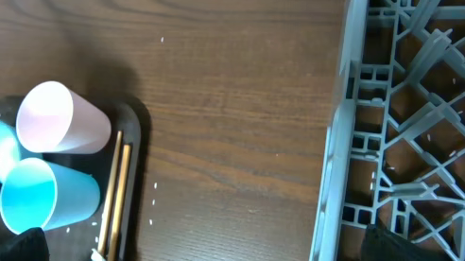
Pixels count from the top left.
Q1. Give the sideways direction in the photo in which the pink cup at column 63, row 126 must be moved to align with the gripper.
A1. Right.

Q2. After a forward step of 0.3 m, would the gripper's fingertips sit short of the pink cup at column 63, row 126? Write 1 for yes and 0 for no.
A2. 0

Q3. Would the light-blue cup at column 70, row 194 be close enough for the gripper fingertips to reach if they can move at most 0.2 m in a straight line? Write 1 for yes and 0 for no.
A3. 0

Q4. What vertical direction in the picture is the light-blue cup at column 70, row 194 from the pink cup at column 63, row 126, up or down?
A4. Down.

